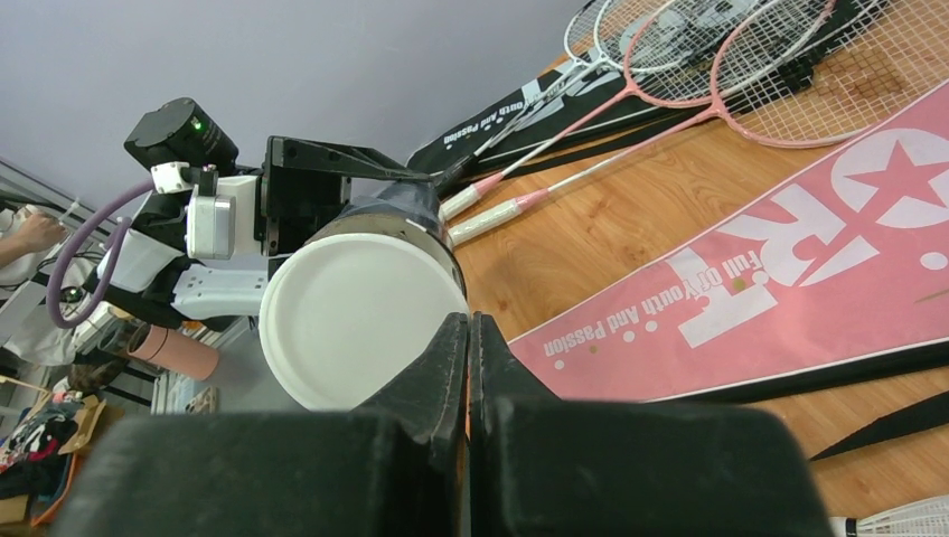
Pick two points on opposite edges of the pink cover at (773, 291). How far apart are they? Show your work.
Real size ≈ 16.4 cm
Opposite edges: (729, 217), (819, 368)
Apparent size = sqrt((819 - 729)^2 + (368 - 217)^2) = 176 px
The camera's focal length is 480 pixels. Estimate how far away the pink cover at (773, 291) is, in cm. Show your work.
Depth = focal length * real size / apparent size = 480 * 16.4 / 176 = 44.7 cm
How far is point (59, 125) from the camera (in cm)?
65.5
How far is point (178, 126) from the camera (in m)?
0.35
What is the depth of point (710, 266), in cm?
46.0
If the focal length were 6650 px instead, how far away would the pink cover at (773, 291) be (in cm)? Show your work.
Depth = focal length * real size / apparent size = 6650 * 16.4 / 176 = 619.7 cm
